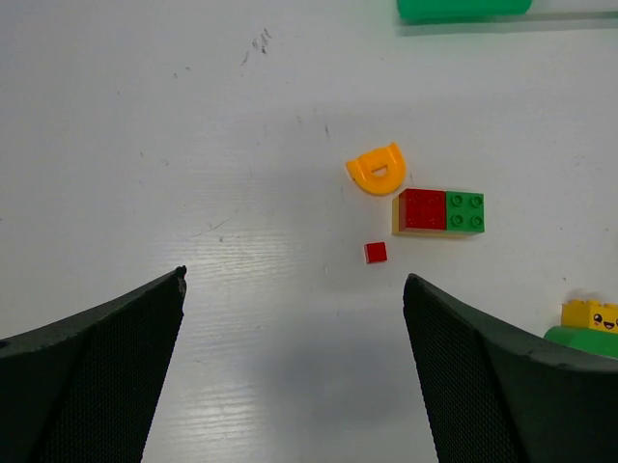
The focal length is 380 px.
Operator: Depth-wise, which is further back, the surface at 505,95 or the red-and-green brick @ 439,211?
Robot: The surface at 505,95
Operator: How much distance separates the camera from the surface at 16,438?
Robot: Approximately 0.067 m
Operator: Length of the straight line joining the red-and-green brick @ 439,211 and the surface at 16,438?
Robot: Approximately 0.282 m
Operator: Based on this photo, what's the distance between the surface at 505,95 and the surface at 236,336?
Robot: Approximately 0.334 m
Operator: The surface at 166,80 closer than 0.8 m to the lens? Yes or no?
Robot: Yes
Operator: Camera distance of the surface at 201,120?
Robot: Approximately 0.333 m
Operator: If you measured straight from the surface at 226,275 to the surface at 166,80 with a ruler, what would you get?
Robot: Approximately 0.183 m
